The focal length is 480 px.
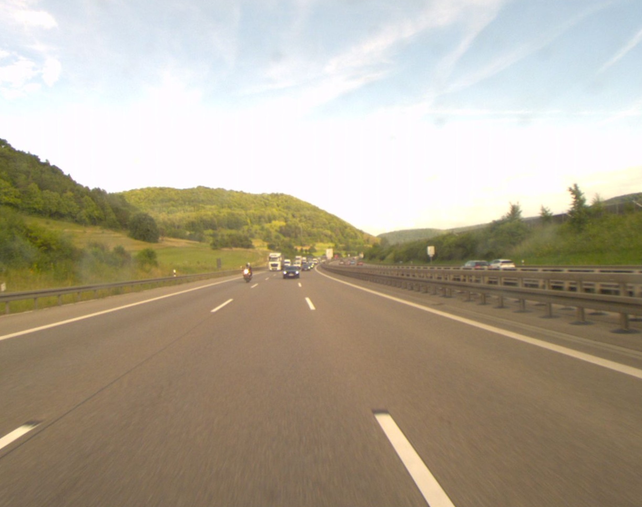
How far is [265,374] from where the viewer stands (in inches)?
287

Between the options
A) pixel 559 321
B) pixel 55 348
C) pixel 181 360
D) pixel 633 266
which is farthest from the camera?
pixel 633 266

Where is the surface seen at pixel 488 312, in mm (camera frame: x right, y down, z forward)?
(4948, 1815, 14780)

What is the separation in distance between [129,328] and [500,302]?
10925 millimetres

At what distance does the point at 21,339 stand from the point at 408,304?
12.9 m

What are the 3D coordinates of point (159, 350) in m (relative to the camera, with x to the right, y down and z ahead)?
(-3.31, 1.97, 9.37)

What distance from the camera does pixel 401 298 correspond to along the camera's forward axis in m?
21.3

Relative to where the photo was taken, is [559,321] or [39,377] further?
[559,321]

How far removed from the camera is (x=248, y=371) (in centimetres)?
745

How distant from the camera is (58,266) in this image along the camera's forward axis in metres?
31.4

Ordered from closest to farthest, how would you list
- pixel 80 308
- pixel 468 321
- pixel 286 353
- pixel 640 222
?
pixel 286 353
pixel 468 321
pixel 80 308
pixel 640 222

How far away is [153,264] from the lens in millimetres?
54941

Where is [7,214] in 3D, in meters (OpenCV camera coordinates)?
(-20.55, -2.48, 29.78)

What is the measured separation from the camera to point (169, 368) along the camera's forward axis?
7715 mm

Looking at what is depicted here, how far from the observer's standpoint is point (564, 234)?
209 ft

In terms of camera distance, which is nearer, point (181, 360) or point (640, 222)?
point (181, 360)

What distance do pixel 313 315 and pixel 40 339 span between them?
7.77m

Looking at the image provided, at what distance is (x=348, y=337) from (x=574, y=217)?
58.4 metres

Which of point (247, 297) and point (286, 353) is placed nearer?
point (286, 353)

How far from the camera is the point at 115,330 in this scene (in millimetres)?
12386

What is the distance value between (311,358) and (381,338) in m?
2.44

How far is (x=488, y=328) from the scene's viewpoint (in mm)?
11698

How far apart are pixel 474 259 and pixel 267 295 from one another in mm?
62712
